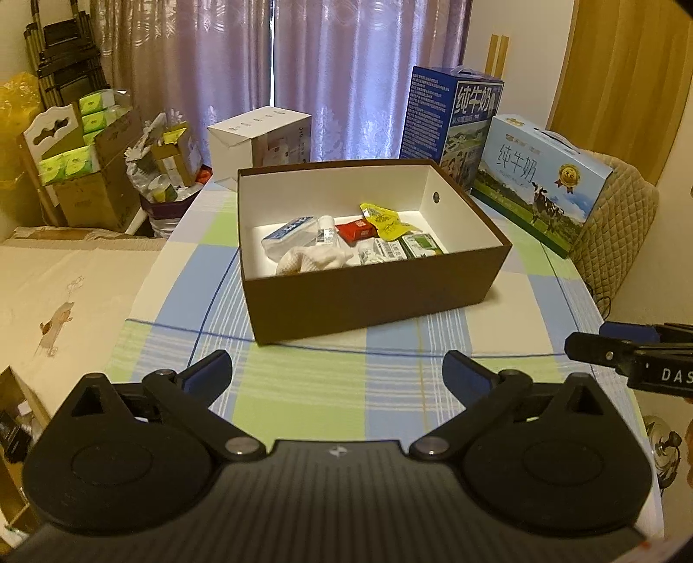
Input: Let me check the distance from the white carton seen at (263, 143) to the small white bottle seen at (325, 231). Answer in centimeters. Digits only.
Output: 21.1
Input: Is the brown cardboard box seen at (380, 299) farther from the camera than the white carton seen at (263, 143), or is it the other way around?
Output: white carton
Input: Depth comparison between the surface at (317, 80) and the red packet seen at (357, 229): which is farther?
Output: surface at (317, 80)
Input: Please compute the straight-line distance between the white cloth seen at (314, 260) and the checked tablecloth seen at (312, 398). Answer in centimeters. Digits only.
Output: 17.8
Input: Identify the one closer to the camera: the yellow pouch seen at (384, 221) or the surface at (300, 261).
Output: surface at (300, 261)
